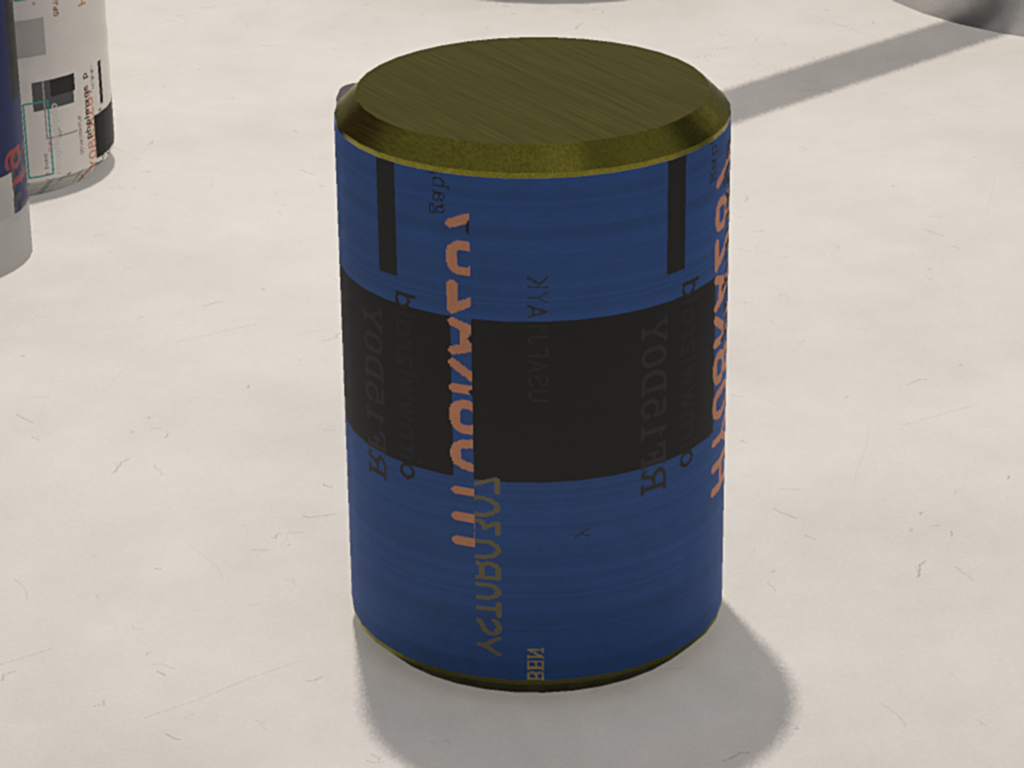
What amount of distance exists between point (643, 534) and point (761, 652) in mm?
43

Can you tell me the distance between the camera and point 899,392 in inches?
26.91

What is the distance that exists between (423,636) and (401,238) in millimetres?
80

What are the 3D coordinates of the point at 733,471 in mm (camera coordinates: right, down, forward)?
(49, 19, 644)

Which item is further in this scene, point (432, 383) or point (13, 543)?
point (13, 543)

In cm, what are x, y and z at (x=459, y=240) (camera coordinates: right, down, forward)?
(-0.9, -2.5, 51.6)

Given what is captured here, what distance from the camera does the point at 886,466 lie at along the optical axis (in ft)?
2.119

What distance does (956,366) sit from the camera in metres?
0.697

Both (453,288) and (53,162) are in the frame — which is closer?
(453,288)

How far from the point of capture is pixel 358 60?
934mm

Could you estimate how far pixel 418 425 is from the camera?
1.755 ft

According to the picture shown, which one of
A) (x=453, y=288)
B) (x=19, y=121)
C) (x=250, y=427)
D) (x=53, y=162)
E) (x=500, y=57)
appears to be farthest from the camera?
(x=53, y=162)

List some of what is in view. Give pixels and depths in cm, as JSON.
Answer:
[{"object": "can", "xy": [534, 357], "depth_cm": 52.2}]

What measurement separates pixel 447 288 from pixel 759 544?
0.399 feet

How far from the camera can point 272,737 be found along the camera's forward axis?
540 millimetres

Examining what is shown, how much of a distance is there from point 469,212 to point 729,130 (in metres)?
0.056

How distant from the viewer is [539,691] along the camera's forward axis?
553mm

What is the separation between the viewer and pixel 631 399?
0.530 m
